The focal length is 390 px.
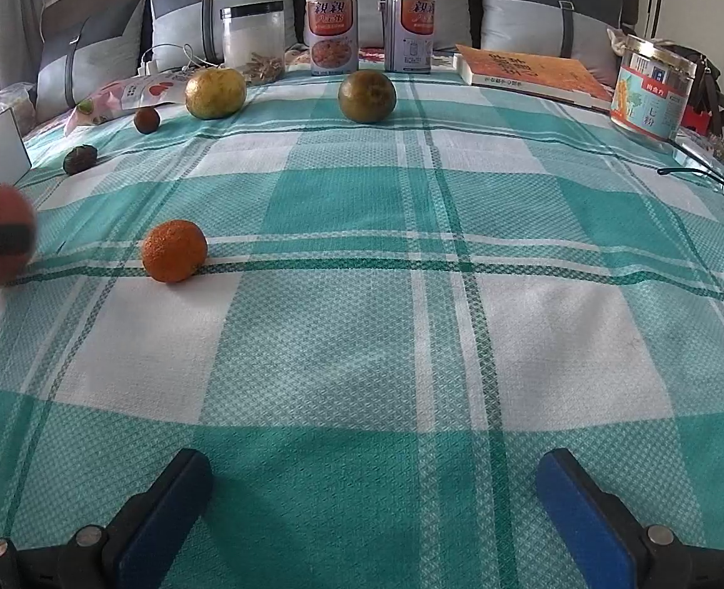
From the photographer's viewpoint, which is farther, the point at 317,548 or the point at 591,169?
the point at 591,169

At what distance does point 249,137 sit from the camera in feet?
0.952

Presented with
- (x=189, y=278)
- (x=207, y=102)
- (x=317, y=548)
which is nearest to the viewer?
(x=317, y=548)

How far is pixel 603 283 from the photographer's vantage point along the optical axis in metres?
0.159

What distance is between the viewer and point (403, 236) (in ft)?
0.599

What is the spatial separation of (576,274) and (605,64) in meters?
1.354

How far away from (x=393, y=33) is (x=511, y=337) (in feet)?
1.487

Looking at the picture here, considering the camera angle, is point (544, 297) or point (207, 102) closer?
point (544, 297)

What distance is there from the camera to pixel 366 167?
0.237 metres

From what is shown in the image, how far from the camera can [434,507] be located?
0.308 feet

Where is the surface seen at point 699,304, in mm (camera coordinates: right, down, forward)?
(182, -2, 149)

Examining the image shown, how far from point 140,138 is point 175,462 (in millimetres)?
382

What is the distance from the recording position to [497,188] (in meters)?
0.220

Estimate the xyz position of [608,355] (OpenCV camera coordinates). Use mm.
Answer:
(98, 22, 129)

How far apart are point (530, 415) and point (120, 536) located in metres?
0.121

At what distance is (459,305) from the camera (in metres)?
0.149

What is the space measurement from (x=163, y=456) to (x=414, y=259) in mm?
128

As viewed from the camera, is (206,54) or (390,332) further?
(206,54)

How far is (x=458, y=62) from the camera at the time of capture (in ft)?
1.516

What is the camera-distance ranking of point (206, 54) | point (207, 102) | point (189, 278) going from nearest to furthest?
point (189, 278) < point (207, 102) < point (206, 54)

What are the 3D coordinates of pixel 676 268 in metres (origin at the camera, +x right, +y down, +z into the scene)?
(0.182, -0.022, 0.169)

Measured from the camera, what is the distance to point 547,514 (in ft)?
0.292
